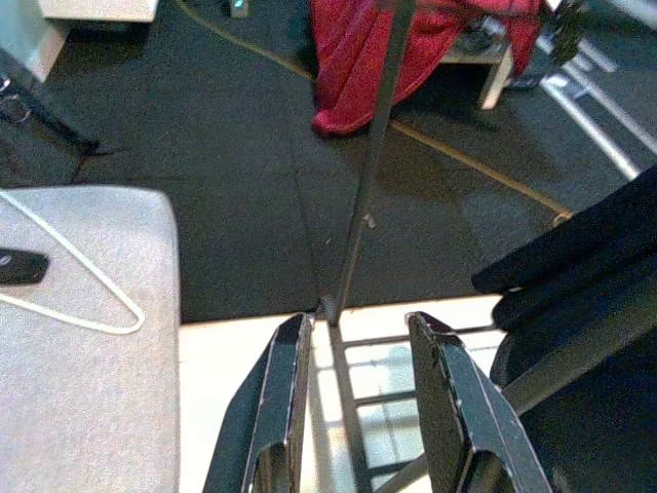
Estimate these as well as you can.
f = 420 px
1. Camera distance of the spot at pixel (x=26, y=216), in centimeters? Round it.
57
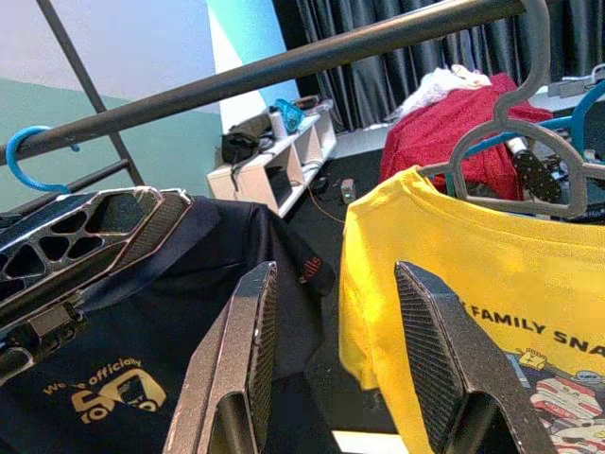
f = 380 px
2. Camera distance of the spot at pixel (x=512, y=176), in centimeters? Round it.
114
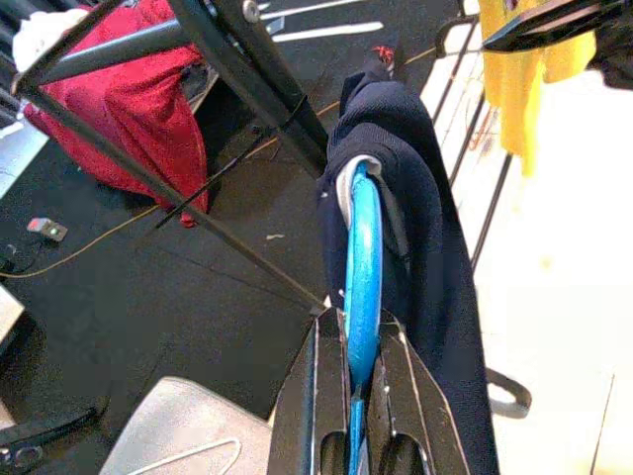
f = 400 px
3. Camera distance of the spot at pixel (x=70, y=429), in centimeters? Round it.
111
